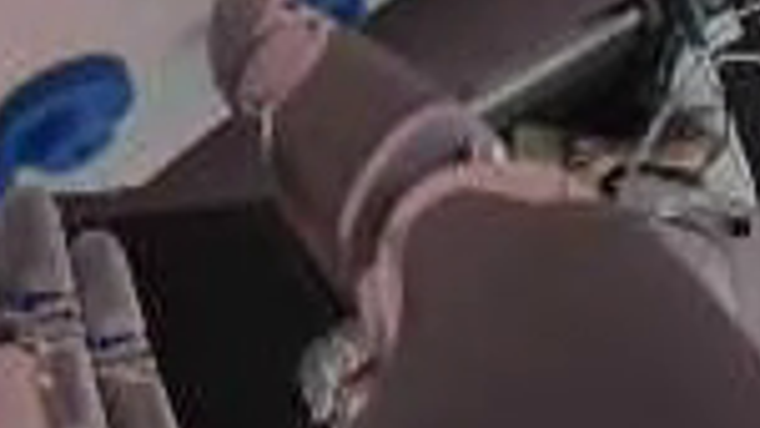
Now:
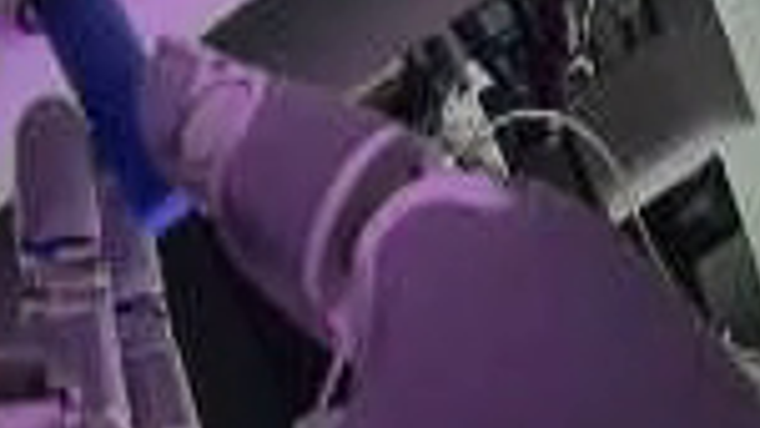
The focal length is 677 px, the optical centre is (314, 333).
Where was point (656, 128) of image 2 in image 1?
out of view
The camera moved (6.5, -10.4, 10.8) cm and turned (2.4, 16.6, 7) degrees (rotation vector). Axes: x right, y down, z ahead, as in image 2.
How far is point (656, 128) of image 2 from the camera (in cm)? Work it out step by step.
Match in image 1: out of view, so can't triangulate
Depth by eye ≈ 136.1 cm
